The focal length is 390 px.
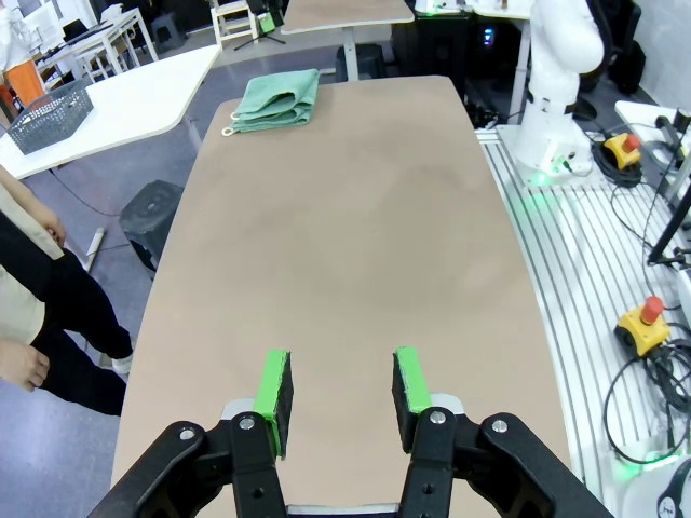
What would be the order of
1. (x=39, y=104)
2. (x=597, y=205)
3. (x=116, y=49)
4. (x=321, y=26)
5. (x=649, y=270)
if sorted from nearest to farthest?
(x=649, y=270)
(x=597, y=205)
(x=39, y=104)
(x=321, y=26)
(x=116, y=49)

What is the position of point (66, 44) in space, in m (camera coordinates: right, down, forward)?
(-2.310, -1.878, 2.299)

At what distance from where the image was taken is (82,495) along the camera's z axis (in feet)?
3.71

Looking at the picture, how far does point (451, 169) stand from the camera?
673 millimetres

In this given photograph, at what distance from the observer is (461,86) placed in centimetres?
175.8

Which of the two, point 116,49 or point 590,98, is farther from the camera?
point 116,49

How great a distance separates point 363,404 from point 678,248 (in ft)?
2.50

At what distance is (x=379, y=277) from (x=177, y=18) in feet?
12.88

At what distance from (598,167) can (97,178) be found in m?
2.87

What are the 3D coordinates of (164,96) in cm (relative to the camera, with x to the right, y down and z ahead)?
(-54.7, -53.1, 104.4)

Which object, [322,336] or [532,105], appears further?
[532,105]

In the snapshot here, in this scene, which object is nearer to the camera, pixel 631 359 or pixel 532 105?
pixel 631 359

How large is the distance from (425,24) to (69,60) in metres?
3.40

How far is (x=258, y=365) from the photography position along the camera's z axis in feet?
1.64

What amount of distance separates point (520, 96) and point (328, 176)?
1.72m

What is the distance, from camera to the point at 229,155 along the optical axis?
78.4cm

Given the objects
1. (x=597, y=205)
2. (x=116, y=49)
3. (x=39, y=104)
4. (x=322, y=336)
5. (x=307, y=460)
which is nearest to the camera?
(x=307, y=460)

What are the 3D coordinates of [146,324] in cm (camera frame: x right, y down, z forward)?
(-30.8, 8.7, 56.0)

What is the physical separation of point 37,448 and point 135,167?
186.4 cm

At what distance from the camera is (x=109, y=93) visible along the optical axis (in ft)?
3.85

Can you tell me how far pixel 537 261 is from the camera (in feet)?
2.28

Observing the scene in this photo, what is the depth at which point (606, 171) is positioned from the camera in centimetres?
79.2

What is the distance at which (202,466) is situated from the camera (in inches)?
3.73
